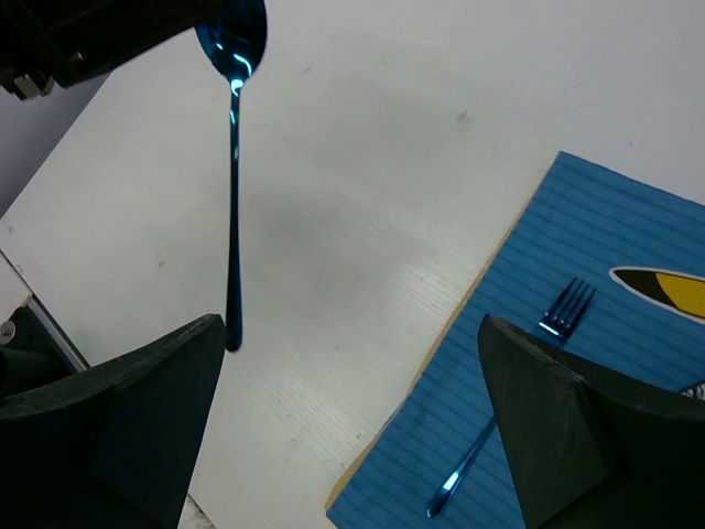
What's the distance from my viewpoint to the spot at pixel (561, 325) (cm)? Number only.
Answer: 33.3
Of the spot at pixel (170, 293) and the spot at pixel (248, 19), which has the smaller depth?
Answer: spot at pixel (248, 19)
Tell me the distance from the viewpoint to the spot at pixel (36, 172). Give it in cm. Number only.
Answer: 60.1
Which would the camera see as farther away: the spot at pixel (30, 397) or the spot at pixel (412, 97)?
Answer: spot at pixel (412, 97)
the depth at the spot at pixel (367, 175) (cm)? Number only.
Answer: 42.7
